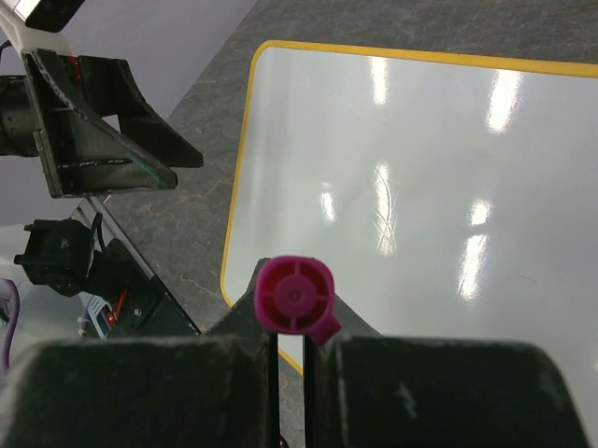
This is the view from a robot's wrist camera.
larger camera distance the spot at (242, 180) or the spot at (353, 263): the spot at (242, 180)
spatial distance the spot at (180, 240) to the spot at (353, 263): 13.9 inches
nearest pick (the spot at (470, 58), the spot at (180, 240)): the spot at (470, 58)
the spot at (489, 368) depth value: 1.4 inches
